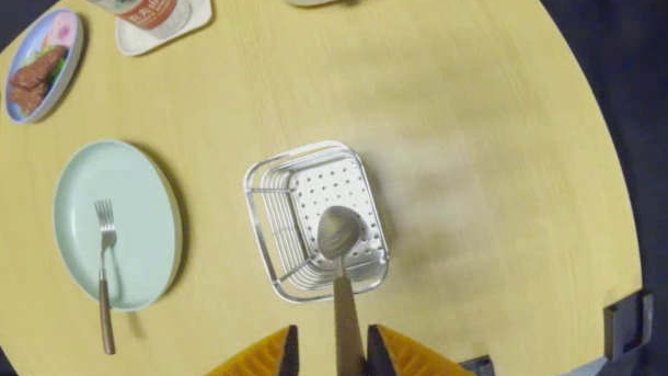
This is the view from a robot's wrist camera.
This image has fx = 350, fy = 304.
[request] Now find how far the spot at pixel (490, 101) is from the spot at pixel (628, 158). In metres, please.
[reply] Roughly 0.32 m.
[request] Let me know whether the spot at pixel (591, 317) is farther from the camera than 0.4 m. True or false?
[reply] False.
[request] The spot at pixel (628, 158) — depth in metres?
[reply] Roughly 0.38 m.
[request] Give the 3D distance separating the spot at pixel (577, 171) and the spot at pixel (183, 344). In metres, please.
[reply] Roughly 0.44 m.
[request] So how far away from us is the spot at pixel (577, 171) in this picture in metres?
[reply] Roughly 0.26 m.
